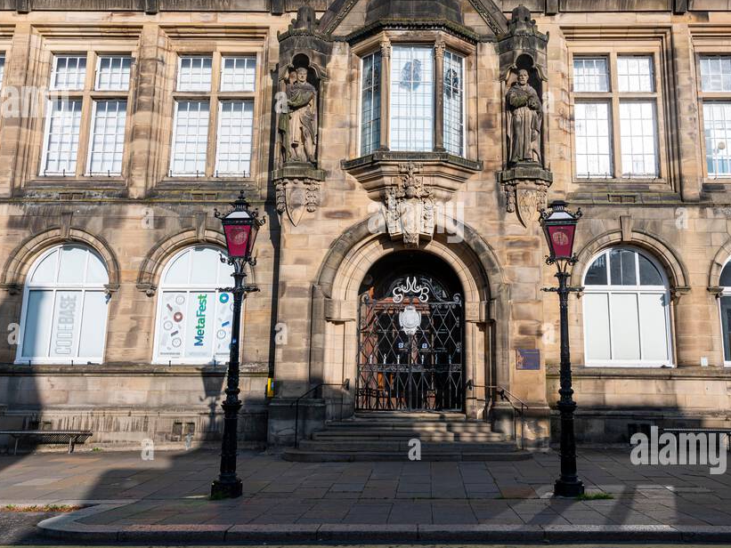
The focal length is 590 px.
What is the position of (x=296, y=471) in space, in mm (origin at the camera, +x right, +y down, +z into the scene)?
(-1293, 3764, 11604)

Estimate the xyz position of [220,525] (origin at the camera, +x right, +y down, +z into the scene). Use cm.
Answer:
(-177, 310, 759)

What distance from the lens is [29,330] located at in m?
16.5

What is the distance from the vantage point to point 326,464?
40.0 ft

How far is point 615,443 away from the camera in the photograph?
14.3 meters

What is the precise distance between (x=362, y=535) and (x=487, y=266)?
792 cm

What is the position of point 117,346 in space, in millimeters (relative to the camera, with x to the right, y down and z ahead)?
(-6333, 1853, 15945)

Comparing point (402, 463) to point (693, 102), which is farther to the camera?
point (693, 102)

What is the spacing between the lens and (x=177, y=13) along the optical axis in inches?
692

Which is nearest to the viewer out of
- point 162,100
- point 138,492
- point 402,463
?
point 138,492

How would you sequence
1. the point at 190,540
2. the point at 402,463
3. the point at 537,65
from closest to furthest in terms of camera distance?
1. the point at 190,540
2. the point at 402,463
3. the point at 537,65

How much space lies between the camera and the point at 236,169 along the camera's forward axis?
671 inches

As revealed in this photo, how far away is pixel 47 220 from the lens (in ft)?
54.7

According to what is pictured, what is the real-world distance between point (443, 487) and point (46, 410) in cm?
1097

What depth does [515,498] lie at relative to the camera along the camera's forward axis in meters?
8.78

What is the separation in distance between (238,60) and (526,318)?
37.2ft

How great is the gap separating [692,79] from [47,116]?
1844 centimetres

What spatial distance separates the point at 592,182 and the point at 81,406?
576 inches

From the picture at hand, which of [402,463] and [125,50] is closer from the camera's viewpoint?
[402,463]

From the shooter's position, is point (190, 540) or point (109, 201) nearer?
point (190, 540)

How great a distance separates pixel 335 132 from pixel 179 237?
507 centimetres

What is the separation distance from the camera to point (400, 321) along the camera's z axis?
15.1m

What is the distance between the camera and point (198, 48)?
58.1ft
